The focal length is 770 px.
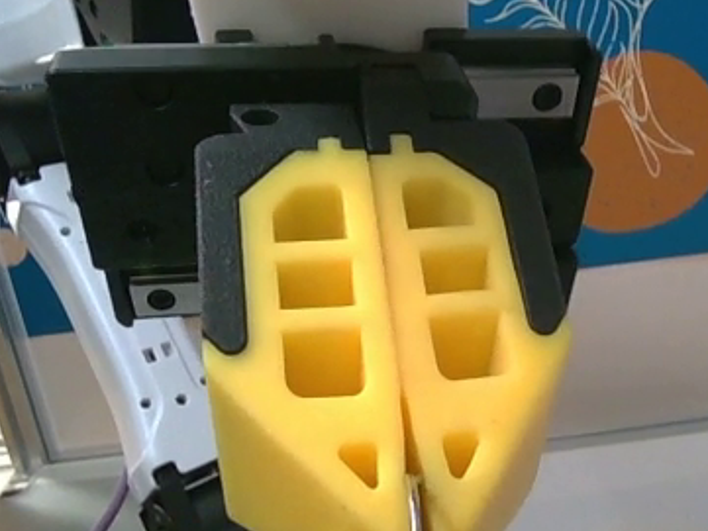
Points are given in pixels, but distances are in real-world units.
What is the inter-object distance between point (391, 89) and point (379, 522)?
2.81 inches

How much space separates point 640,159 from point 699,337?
0.629 feet

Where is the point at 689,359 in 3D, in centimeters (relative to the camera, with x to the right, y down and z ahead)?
(33.1, 9.3, 73.5)

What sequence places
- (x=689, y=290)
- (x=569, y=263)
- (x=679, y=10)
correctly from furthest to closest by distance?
1. (x=689, y=290)
2. (x=679, y=10)
3. (x=569, y=263)

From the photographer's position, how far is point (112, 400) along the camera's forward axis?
1.402 feet

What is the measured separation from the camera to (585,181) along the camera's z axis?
6.30 inches

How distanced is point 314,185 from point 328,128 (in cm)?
1.5

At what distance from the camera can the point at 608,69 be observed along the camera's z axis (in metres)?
0.655

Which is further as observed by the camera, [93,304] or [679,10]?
[679,10]

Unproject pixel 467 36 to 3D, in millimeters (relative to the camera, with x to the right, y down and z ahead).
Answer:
(22, -43, 147)

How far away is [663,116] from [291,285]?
638 millimetres

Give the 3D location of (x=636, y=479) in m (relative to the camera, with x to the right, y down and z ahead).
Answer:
(0.225, 0.170, 0.591)

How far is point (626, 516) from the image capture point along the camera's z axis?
549mm

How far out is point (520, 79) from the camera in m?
0.150

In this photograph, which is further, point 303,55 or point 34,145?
point 34,145

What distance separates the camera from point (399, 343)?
0.102m

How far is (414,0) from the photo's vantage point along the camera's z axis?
143 mm

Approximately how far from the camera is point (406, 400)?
0.321 ft

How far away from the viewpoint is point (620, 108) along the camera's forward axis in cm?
66.4

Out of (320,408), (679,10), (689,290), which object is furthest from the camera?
(689,290)

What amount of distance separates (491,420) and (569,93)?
0.270 feet

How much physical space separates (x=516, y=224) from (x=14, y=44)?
339 mm

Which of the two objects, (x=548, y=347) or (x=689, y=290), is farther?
(x=689, y=290)
